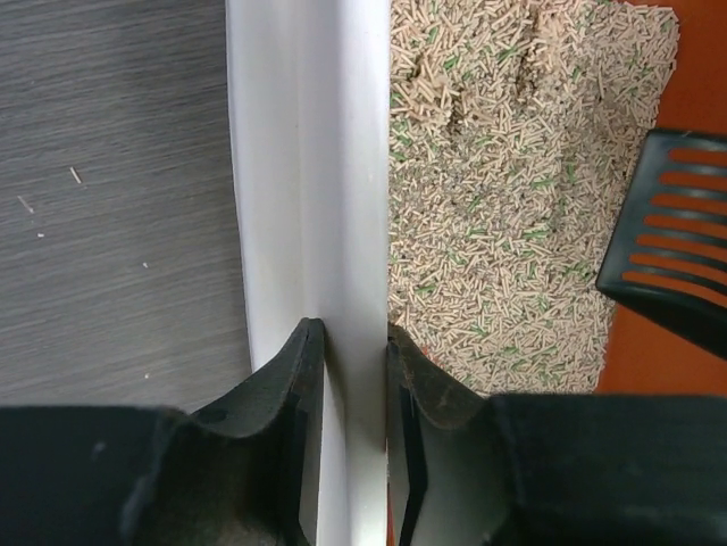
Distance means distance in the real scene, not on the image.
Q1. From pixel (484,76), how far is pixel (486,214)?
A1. The Euclidean distance from pixel (484,76) to pixel (486,214) measures 0.080m.

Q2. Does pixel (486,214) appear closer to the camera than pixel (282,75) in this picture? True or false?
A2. False.

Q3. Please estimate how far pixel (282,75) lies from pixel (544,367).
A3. The distance of pixel (282,75) from pixel (544,367) is about 0.274m.

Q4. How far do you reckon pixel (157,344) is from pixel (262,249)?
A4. The actual distance between pixel (157,344) and pixel (262,249) is close to 0.094m.

